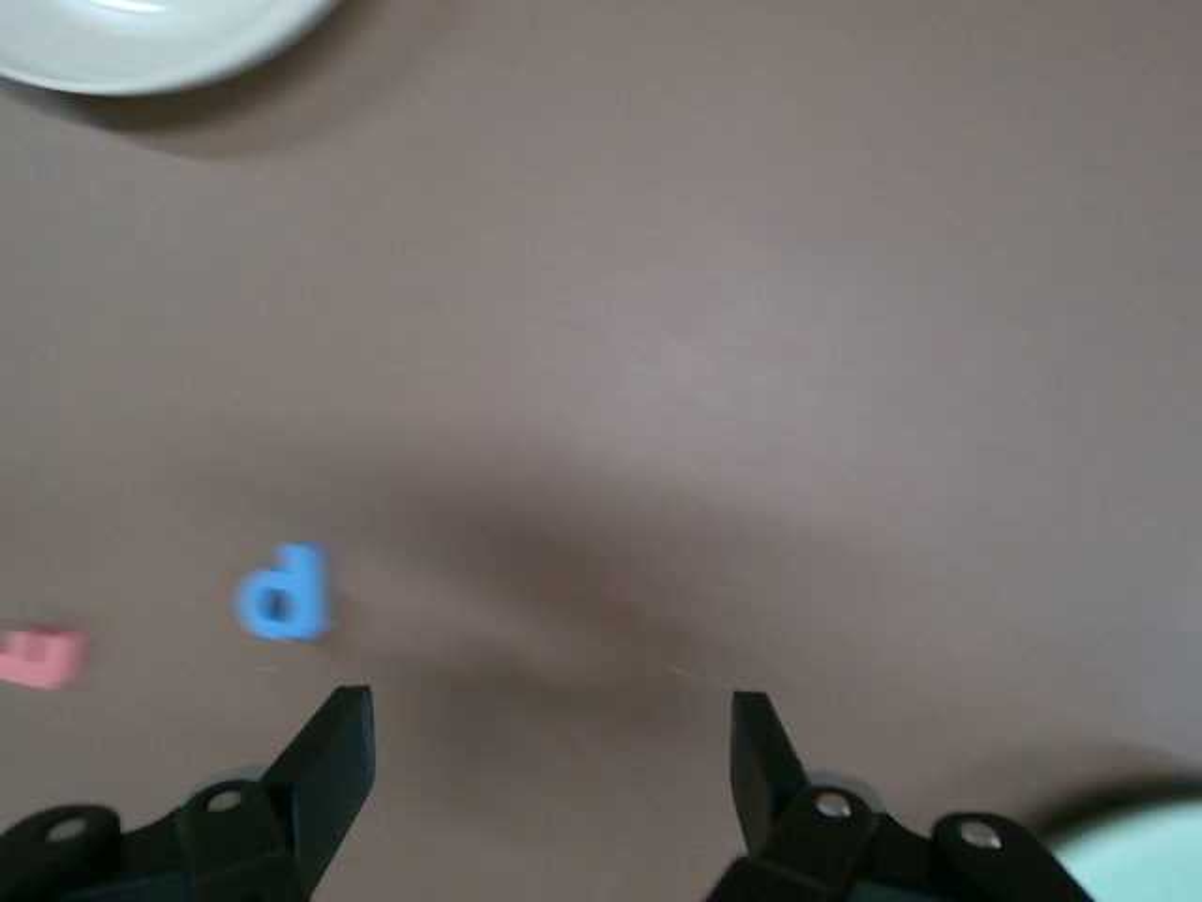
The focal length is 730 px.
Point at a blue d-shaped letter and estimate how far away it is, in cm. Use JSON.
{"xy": [284, 594], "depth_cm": 25.8}
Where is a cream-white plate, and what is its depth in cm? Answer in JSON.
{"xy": [151, 38], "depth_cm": 25.0}
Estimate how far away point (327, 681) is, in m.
0.260
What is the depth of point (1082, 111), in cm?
23.8
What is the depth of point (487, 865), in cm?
25.8
